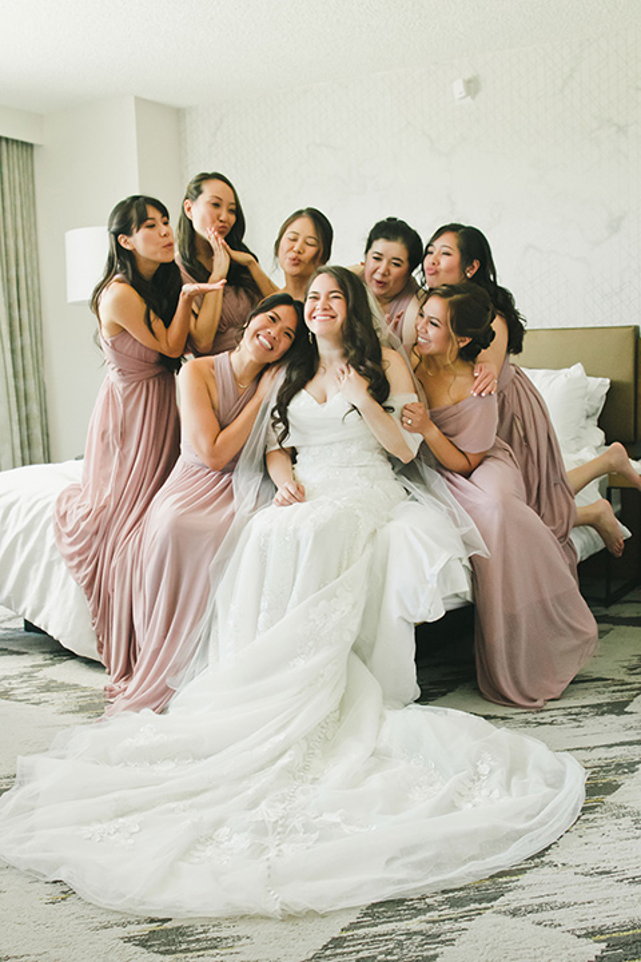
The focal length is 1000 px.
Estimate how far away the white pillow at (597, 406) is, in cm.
464.8
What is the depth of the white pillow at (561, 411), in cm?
444.5
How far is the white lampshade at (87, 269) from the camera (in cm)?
523.8
